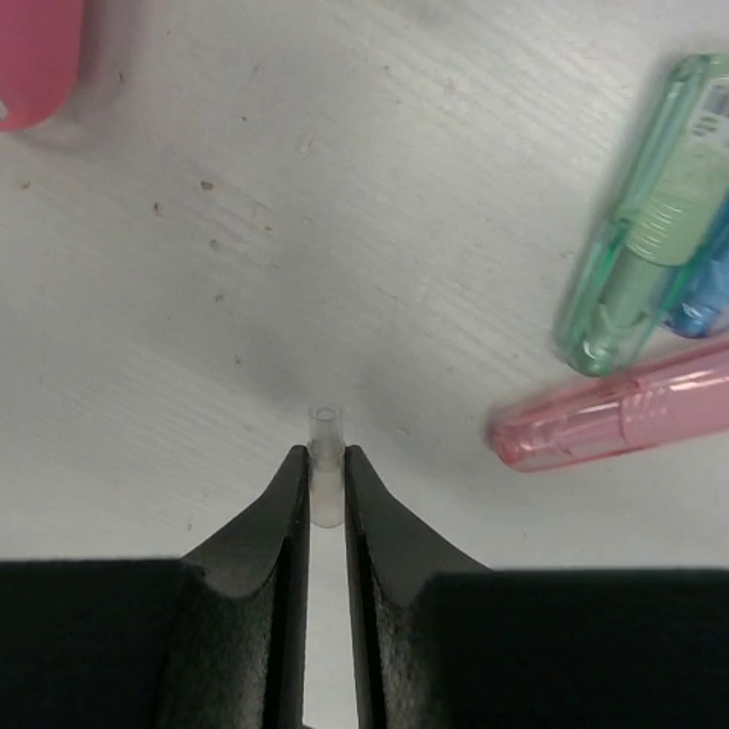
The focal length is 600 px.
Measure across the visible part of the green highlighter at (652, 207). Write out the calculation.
Actual size ~ 2.4 cm
Edges: (621, 193), (705, 231)
Apparent size = sqrt((705 - 621)**2 + (231 - 193)**2) = 92 px
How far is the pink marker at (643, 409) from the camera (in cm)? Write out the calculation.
Actual size ~ 2.5 cm
Edges: (630, 369), (655, 446)
Apparent size = sqrt((655 - 630)**2 + (446 - 369)**2) = 81 px
Distance from the camera = focal length * actual size / apparent size = 600 * 2.5 / 81 = 18.5 cm
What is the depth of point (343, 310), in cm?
17.6
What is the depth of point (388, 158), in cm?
15.7
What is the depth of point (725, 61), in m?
0.135
